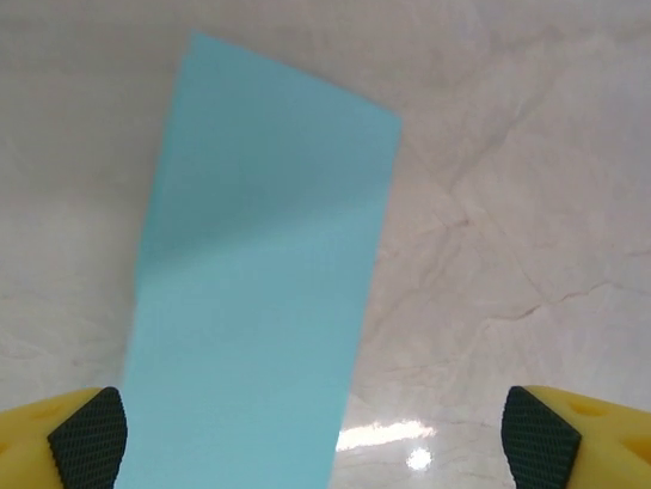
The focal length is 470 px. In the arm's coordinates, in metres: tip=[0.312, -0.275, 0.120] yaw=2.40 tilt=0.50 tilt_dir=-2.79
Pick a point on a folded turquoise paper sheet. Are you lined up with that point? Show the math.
Folded turquoise paper sheet: at (257, 317)
Where the gripper would land: (250, 315)
Gap right in the image ≈ 0.004 m
Gap up in the image ≈ -0.001 m
Image right, in the arm's axes = (cos(yaw), sin(yaw)) = (cos(2.40), sin(2.40)) = (-0.737, 0.675)
Image up, in the arm's axes = (-sin(yaw), cos(yaw)) = (-0.675, -0.737)
Move = gap right * image right + gap up * image up = 0.004 * (-0.737, 0.675) + (-0.001) * (-0.675, -0.737) = (-0.002, 0.003) m
New position = tip + move = (0.312, -0.275) + (-0.002, 0.003) = (0.310, -0.272) m
Length of the move = sqrt((-0.002)^2 + 0.003^2) = 0.004 m
Lined up (within 0.02 m)? 0.004 < 0.02, so yes
